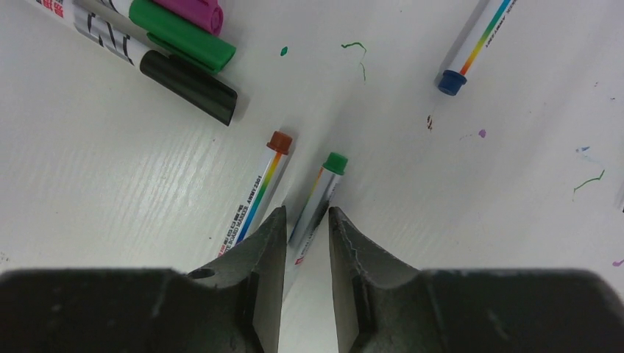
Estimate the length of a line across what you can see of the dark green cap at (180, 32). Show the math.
Actual span ≈ 1.4 cm
Edge pixels: (170, 51), (187, 21)
Span in the image = sqrt((187 - 170)^2 + (51 - 21)^2) = 34 px
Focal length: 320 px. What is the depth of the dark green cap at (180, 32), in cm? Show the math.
Depth = focal length * actual span / span in the image = 320 * 1.4 / 34 = 13.2 cm
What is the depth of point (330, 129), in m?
0.145
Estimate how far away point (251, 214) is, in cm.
14.3
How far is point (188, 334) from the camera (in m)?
0.040
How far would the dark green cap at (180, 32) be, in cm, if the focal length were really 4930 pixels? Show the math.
Depth = focal length * actual span / span in the image = 4930 * 1.4 / 34 = 203.0 cm
